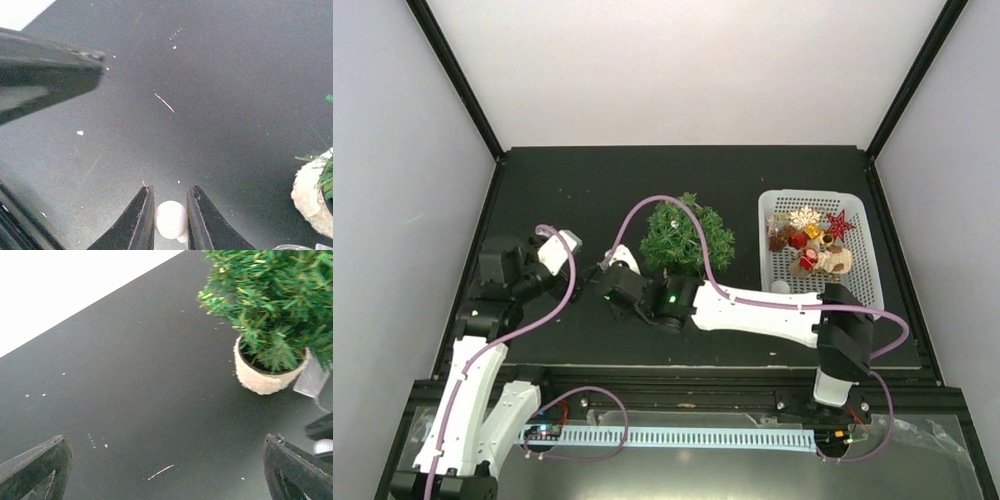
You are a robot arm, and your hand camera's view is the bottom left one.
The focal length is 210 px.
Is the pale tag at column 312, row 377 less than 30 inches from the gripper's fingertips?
Yes.
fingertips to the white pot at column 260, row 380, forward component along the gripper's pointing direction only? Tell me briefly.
The white pot at column 260, row 380: 7.9 inches.
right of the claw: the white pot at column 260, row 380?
Yes.
